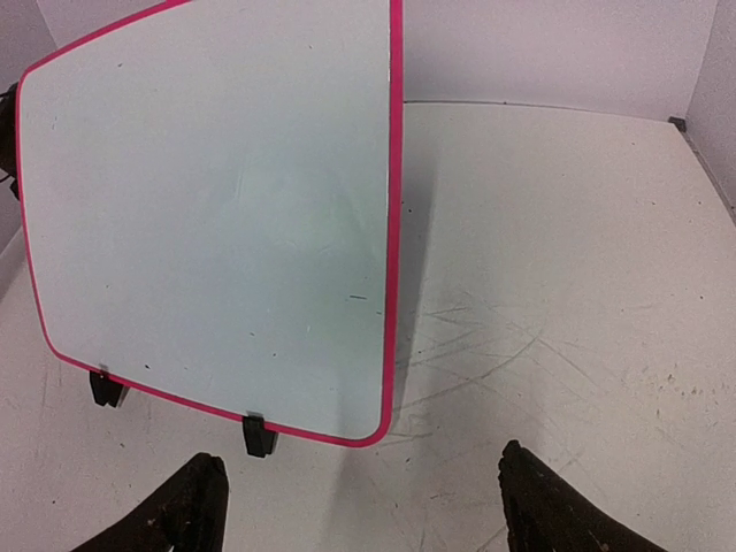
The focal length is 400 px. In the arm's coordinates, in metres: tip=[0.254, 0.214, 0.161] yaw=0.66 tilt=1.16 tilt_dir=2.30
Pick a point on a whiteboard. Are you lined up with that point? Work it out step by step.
Whiteboard: pixel (211, 144)
Going straight down, the gripper lands at: (406, 520)
Offset right in the picture ≈ -0.085 m
Offset up in the picture ≈ 0.167 m
Picture right, in the arm's axes = (cos(yaw), sin(yaw)) = (cos(0.66), sin(0.66)) = (0.790, 0.613)
Picture up, in the arm's axes = (-sin(yaw), cos(yaw)) = (-0.613, 0.790)
Move = offset right × picture right + offset up × picture up = -0.085 × (0.790, 0.613) + 0.167 × (-0.613, 0.790) = (-0.170, 0.080) m
Goal = tip + move = (0.254, 0.214) + (-0.170, 0.080) = (0.084, 0.294) m
Distance to move = √((-0.170)² + 0.080²) = 0.188 m
Lined up (within 0.02 m)? 0.188 ≥ 0.02, so no
